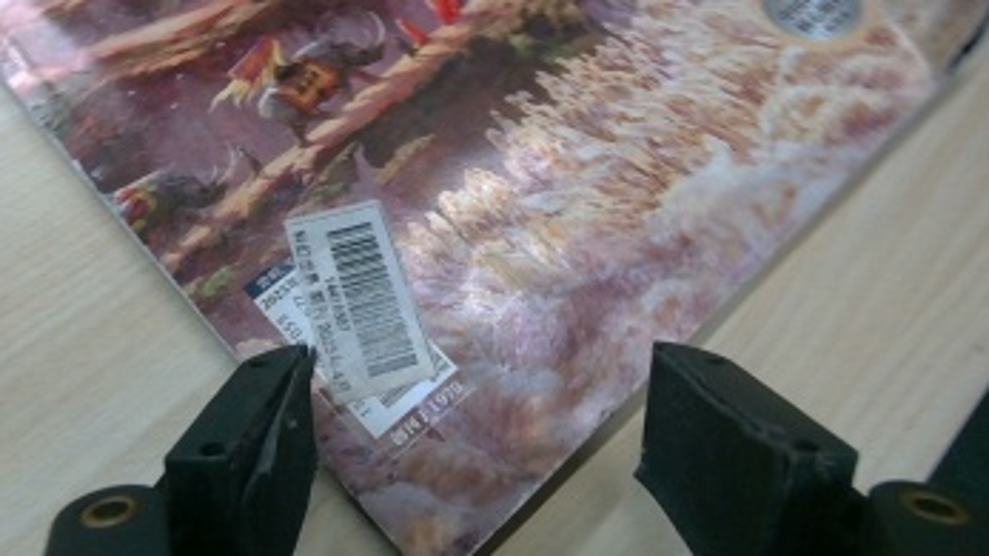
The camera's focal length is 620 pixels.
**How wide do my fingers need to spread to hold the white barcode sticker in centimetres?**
2 cm

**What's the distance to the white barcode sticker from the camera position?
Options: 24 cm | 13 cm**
13 cm

